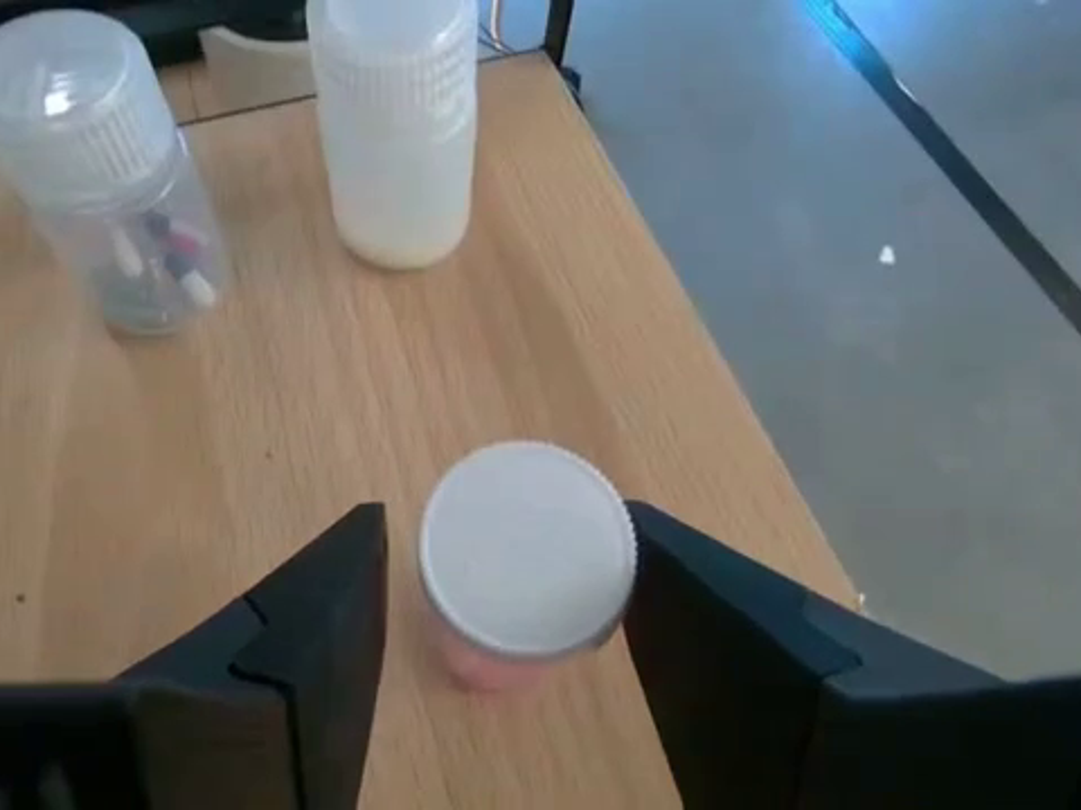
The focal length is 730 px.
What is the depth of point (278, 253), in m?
0.186
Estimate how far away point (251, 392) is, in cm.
16.9
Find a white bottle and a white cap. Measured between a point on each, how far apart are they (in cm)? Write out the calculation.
White bottle: at (395, 46), depth ≈ 13.0 cm
White cap: at (525, 538), depth ≈ 8.6 cm
Gap across the image ≈ 8.2 cm
Depth gap = 13.0 - 8.6 = 4.4 cm
Total distance = √(gap across the image² + depth gap²) = √(8.2² + 4.4²) = 9.3 cm
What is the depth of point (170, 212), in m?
0.142
